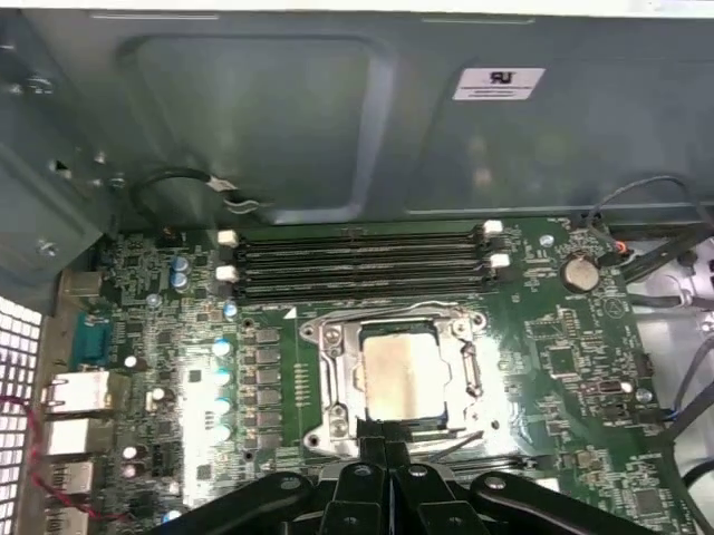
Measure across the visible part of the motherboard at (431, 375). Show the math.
Physical size: about 30.4 cm
Edge pixels: (58, 377), (651, 374)
Size in pixels = sqrt((651 - 58)^2 + (377 - 374)^2) = 593 px
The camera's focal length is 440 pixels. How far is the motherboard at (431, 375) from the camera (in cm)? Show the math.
Distance from the camera = focal length * physical size / size in pixels = 440 * 30.4 / 593 = 22.6 cm
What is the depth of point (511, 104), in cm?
17.6
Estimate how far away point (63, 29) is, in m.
0.129
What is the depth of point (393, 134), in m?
0.190
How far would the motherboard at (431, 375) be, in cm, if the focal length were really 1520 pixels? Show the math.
Distance from the camera = focal length * physical size / size in pixels = 1520 * 30.4 / 593 = 77.9 cm
